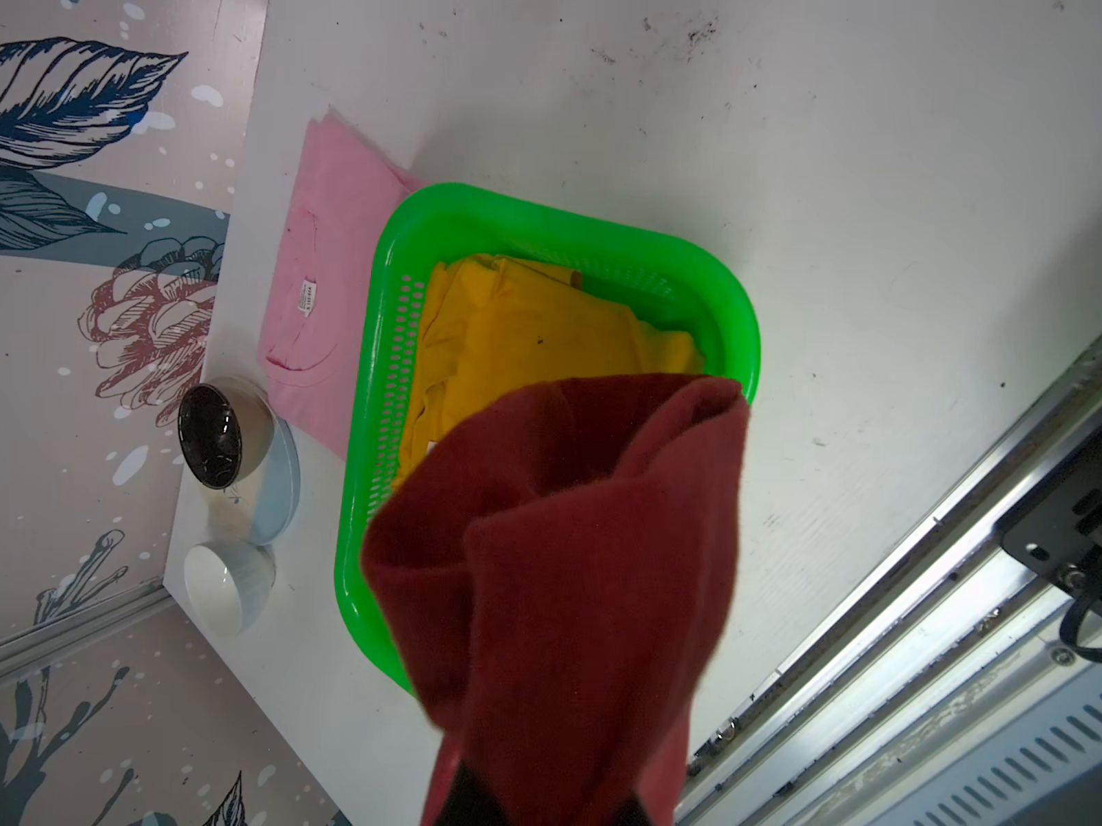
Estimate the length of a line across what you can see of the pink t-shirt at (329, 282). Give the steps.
Physical size ≈ 30.1 cm
Edges: (290, 423), (367, 146)
Size in pixels = √((367 - 290)² + (423 - 146)²) = 288 px
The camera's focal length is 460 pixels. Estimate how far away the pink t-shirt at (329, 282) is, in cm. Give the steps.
Distance from the camera = focal length × physical size / size in pixels = 460 × 30.1 / 288 = 48.1 cm
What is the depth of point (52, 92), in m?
0.425
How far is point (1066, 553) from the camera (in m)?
0.258
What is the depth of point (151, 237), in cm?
54.7
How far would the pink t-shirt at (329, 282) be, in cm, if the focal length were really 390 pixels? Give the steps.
Distance from the camera = focal length × physical size / size in pixels = 390 × 30.1 / 288 = 40.8 cm
